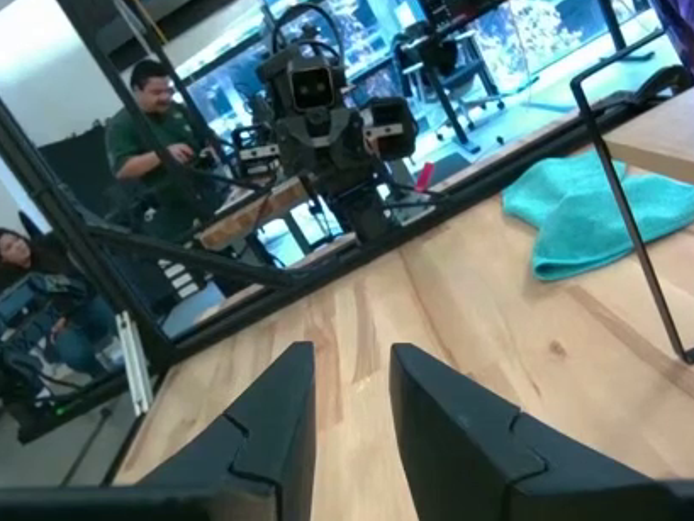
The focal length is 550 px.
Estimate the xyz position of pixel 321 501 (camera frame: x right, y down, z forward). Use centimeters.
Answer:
(-1.8, 16.9, 38.2)

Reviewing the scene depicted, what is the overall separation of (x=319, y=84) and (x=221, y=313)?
0.41 meters

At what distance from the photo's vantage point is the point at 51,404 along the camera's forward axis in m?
0.85

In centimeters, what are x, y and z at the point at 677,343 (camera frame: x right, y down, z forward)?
(19.3, 4.9, 33.4)

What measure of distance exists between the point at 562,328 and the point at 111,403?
26.68 inches

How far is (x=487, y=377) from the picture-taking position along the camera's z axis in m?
0.41

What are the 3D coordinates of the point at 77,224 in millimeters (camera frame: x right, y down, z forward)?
(-370, -49, 735)

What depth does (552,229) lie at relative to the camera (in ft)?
1.71

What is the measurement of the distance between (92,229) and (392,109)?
44.7cm

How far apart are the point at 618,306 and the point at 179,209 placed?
6.001ft

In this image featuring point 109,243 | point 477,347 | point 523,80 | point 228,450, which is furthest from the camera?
point 523,80

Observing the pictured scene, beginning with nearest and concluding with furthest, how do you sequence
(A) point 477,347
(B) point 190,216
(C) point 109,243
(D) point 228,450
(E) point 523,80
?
(D) point 228,450 < (A) point 477,347 < (C) point 109,243 < (B) point 190,216 < (E) point 523,80

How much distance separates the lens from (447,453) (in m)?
0.08

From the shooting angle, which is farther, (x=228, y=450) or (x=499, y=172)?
(x=499, y=172)

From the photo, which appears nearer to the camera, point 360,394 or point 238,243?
point 360,394

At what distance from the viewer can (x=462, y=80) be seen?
423.1cm

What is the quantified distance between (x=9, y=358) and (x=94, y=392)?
13.4 cm

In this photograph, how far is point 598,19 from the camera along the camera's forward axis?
164.14 inches

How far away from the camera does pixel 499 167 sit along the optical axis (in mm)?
801

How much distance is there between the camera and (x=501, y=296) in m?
0.51

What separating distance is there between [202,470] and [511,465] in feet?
0.12

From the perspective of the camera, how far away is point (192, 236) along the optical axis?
75.43 inches
